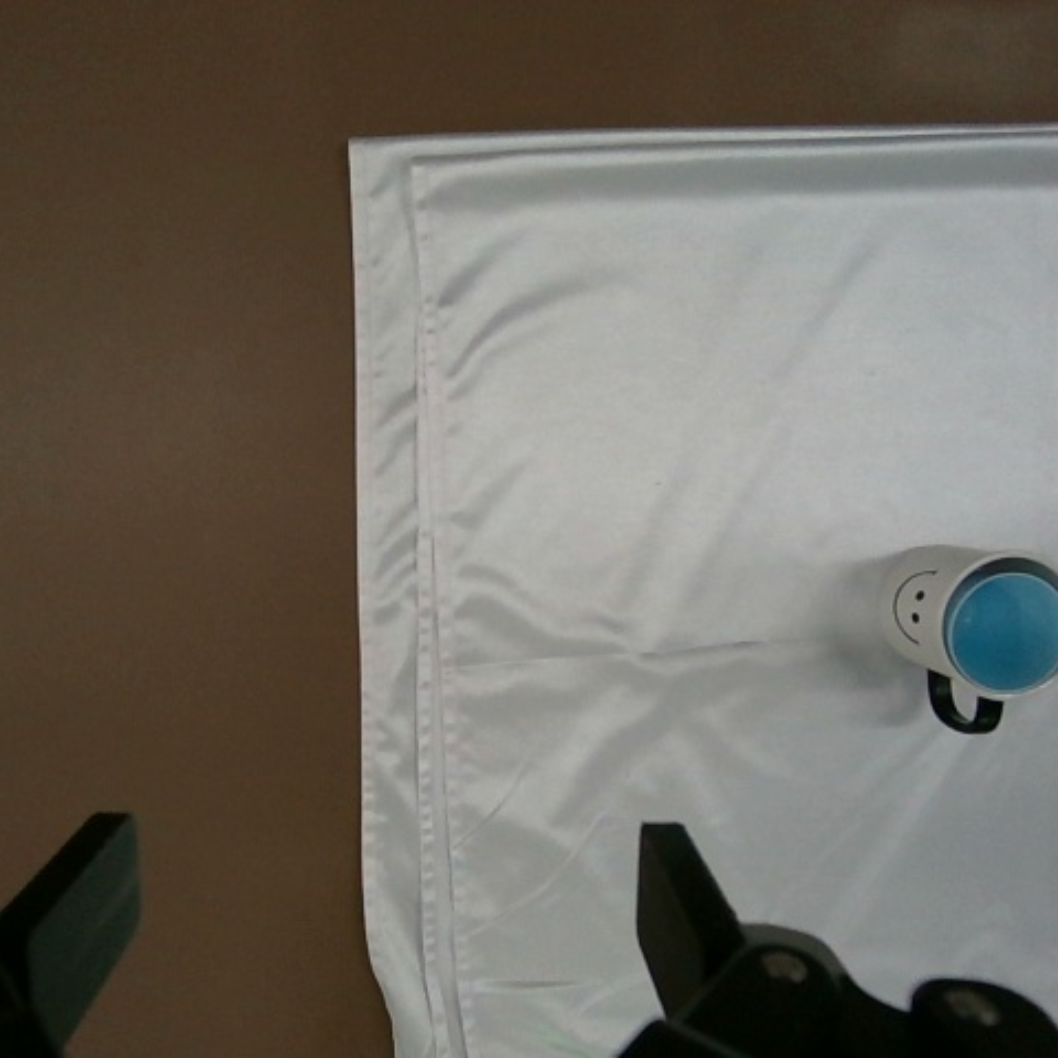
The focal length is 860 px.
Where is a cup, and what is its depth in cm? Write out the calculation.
Location: (988, 618)
Edges: (936, 545), (1028, 690)
Apparent size = √((1028 − 936)² + (690 − 545)²) = 172 px
Real size ≈ 10.9 cm
Depth = focal length × real size ÷ apparent size = 860 × 10.9 ÷ 172 = 54.5 cm
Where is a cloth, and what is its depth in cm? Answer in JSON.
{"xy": [684, 375], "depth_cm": 60.2}
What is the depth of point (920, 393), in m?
0.60
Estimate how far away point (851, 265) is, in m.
0.59
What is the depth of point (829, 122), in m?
0.59
